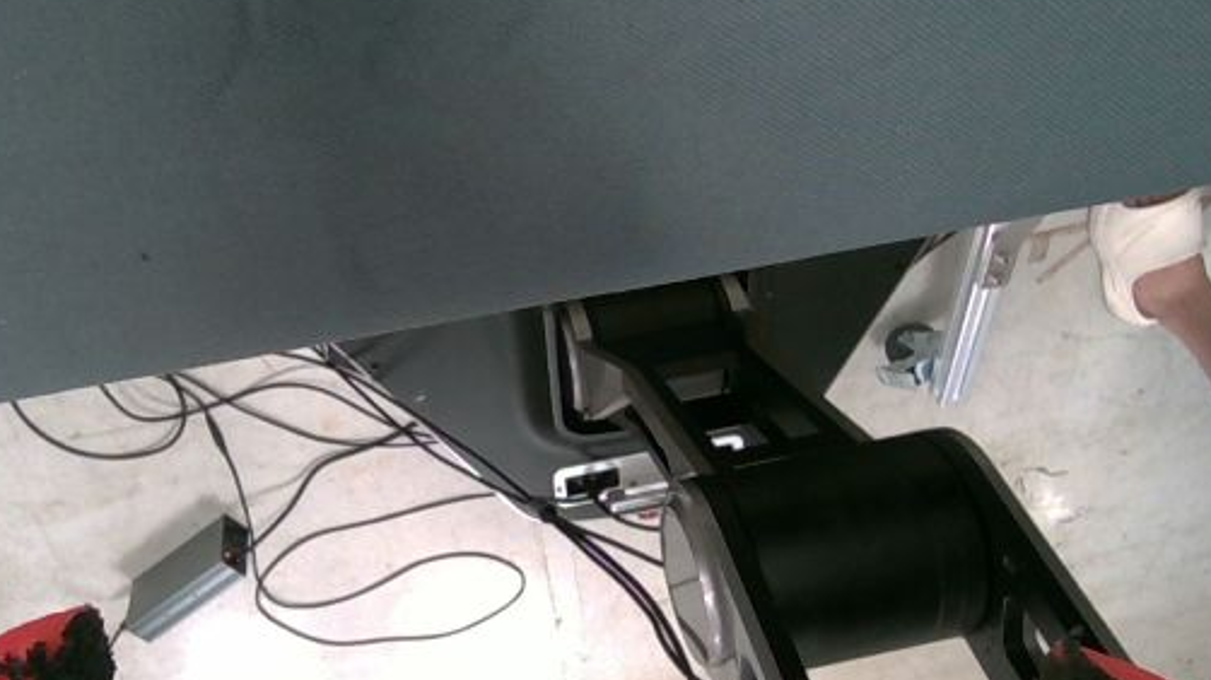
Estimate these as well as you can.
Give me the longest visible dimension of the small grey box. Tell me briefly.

My estimate is 23 cm.

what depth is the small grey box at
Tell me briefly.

Estimated at 133 cm.

